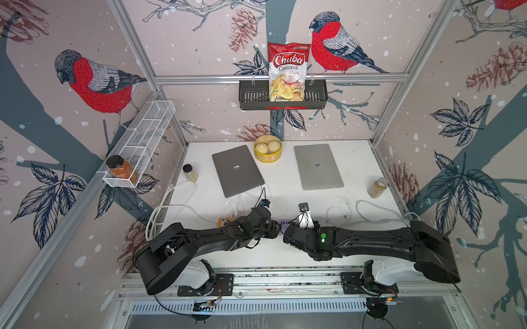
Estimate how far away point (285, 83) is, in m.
0.872
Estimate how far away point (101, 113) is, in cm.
68.4
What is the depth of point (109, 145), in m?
0.712
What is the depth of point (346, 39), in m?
0.853
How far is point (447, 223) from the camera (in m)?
0.777
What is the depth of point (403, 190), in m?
1.029
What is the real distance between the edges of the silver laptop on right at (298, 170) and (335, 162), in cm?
21.6
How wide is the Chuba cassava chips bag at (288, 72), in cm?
16.4
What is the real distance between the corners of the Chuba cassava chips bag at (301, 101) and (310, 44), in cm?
24.5
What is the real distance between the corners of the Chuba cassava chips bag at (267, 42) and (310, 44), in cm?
18.5
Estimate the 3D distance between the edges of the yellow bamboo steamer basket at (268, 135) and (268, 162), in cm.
18.6
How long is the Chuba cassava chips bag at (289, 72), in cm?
25.0
